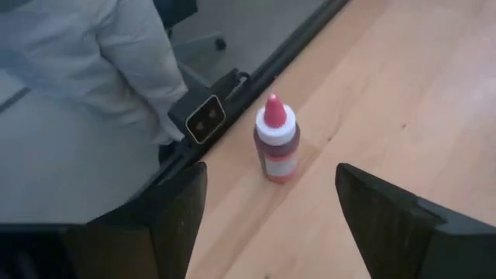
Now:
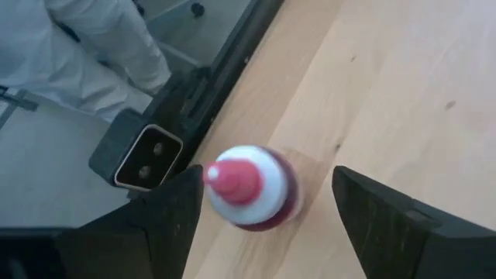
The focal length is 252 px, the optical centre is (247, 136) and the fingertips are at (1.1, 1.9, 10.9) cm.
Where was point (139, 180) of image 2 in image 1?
[195, 130]
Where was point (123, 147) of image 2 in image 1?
[194, 105]
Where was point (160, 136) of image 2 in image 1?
[217, 105]
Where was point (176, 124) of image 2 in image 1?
[224, 103]
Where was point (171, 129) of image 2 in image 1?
[222, 104]
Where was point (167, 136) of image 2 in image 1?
[220, 107]
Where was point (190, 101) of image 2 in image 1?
[233, 93]
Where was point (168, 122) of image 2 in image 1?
[221, 99]
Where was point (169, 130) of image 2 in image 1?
[221, 104]
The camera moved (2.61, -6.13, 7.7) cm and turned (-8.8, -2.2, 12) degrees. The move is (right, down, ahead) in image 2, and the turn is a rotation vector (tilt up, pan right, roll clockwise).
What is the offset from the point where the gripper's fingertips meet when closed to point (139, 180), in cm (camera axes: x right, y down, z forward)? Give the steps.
Same point in image 1: (195, 130)
Lens distortion: small
Without the rotation = (195, 130) rotated by (8.8, 2.2, -12) degrees = (200, 101)
Disparity in y = 101 - 180 = -79 px
Pixels from centre = 101 - 136 = -35 px
Depth = (focal length * move down - pixels from centre * move ahead) / disparity = (252 * (-6.13) - (-35) * 7.7) / (-79) = (-1544.76 - (-269.5)) / (-79) = -1275.26 / (-79) = 16.1 cm
Right of the camera = (x - centre x) * depth / focal length = (139 - 247) * 16.1 / 252 = -6.9 cm
Down from the camera = (y - centre y) * depth / focal length = (180 - 136) * 16.1 / 252 = 2.8 cm
Offset = (right, down, depth) - fingertips = (-6.9, 2.8, 16.1) - (1.1, 1.9, 10.9) = (-8.0, 0.9, 5.2) cm
If I closed now, would that point be between the fingertips? no
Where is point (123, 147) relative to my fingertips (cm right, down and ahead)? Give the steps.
Same point in image 1: (194, 105)
Lens distortion: small
Without the rotation = (194, 105) rotated by (8.8, 2.2, -12) degrees = (193, 76)
Disparity in y = 76 - 147 = -71 px
Pixels from centre = 76 - 136 = -60 px
Depth = (focal length * move down - pixels from centre * move ahead) / disparity = (252 * (-6.13) - (-60) * 7.7) / (-71) = (-1544.76 - (-462)) / (-71) = -1082.76 / (-71) = 15.3 cm
Right of the camera = (x - centre x) * depth / focal length = (123 - 247) * 15.3 / 252 = -7.5 cm
Down from the camera = (y - centre y) * depth / focal length = (147 - 136) * 15.3 / 252 = 0.7 cm
Offset = (right, down, depth) - fingertips = (-7.5, 0.7, 15.3) - (1.1, 1.9, 10.9) = (-8.6, -1.2, 4.4) cm
If I closed now, would that point be between the fingertips? no
